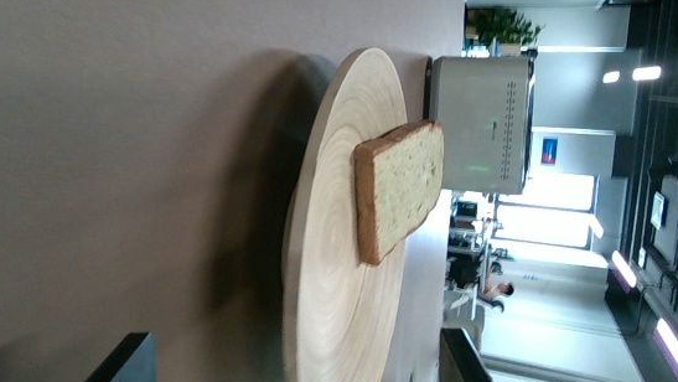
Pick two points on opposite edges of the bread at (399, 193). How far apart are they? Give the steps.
Actual size ~ 10.8 cm
Opposite edges: (397, 126), (401, 240)
Size in the image = sqrt((401 - 397)**2 + (240 - 126)**2) = 114 px
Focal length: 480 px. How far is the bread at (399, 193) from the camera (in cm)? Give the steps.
Depth = focal length * actual size / size in the image = 480 * 10.8 / 114 = 45.5 cm
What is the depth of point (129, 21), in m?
0.178
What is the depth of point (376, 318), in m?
0.459
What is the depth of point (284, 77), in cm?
30.9
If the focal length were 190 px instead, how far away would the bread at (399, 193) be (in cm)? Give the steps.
Depth = focal length * actual size / size in the image = 190 * 10.8 / 114 = 18.0 cm
